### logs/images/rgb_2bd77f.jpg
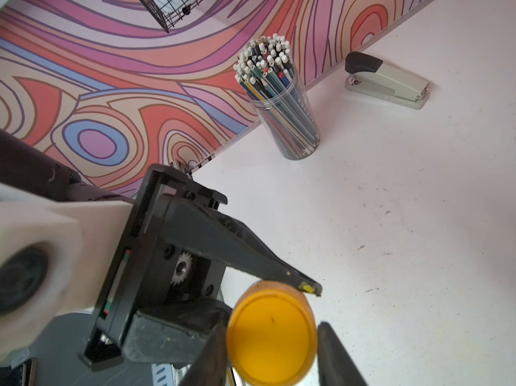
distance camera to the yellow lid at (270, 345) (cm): 8.8
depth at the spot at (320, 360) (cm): 8.4
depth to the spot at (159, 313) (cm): 12.6
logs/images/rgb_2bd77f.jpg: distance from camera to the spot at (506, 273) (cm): 27.1
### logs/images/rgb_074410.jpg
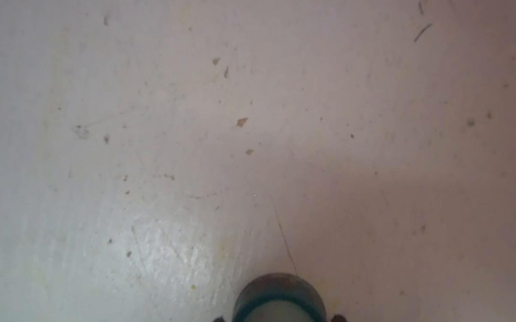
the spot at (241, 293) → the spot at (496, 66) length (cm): 10.9
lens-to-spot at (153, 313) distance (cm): 10.7
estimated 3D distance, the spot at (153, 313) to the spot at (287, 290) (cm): 5.1
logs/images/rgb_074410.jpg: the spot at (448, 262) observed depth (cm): 9.3
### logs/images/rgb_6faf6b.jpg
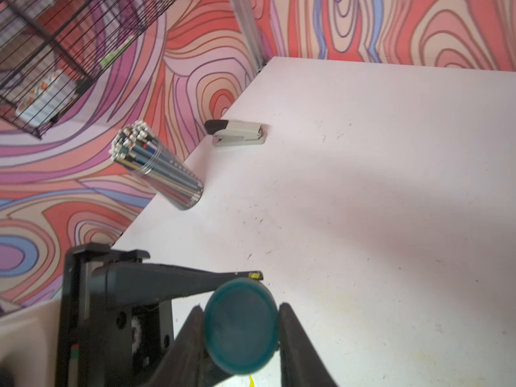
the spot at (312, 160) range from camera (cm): 42.5
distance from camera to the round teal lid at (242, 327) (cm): 8.9
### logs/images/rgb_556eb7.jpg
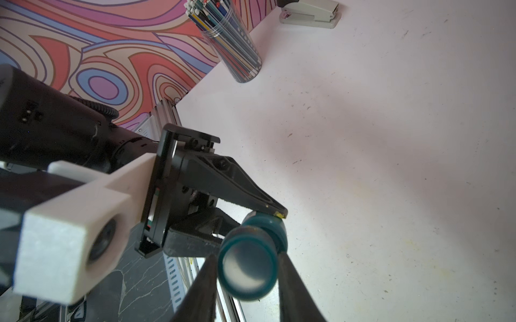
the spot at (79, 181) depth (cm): 8.4
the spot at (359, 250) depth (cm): 26.8
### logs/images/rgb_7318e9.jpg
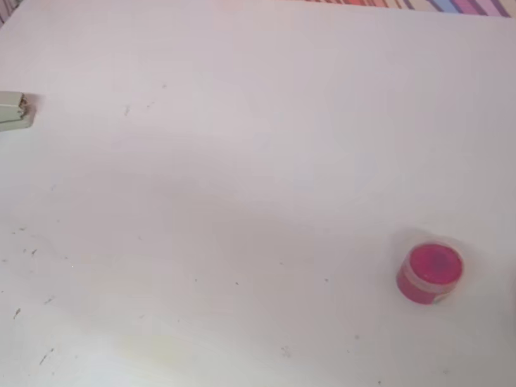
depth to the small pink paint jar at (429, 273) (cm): 35.4
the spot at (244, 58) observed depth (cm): 53.5
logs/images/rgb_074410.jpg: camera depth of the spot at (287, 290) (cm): 9.2
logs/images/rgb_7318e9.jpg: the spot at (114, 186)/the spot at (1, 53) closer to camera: spot at (114, 186)
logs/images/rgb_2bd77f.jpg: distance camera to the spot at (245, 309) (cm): 9.1
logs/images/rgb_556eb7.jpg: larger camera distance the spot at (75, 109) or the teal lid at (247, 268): spot at (75, 109)
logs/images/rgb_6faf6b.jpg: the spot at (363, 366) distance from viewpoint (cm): 26.0
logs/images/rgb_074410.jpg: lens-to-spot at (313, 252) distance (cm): 9.8
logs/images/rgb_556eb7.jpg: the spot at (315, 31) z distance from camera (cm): 41.1
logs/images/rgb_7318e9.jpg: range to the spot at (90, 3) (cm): 62.6
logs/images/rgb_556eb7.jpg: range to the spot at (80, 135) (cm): 14.1
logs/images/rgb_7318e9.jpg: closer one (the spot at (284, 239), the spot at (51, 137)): spot at (284, 239)
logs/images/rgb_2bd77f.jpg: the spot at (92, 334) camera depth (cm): 13.2
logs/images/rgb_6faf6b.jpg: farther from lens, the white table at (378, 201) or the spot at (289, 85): spot at (289, 85)
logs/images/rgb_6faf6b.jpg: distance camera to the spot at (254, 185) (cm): 44.7
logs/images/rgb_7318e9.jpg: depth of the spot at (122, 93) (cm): 51.8
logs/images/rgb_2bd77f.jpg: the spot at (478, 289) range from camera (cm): 27.7
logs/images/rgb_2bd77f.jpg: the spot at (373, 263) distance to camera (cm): 34.1
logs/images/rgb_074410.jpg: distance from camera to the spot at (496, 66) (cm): 8.6
